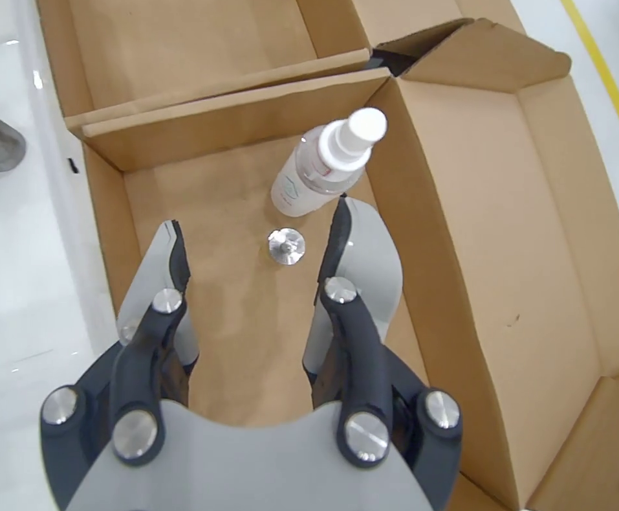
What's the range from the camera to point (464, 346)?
0.240 m
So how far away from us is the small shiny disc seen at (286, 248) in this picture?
0.245 m
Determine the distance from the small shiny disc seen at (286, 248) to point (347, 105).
0.123 m
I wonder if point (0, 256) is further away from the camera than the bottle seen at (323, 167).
Yes
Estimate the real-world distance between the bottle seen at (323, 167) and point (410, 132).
0.102 m
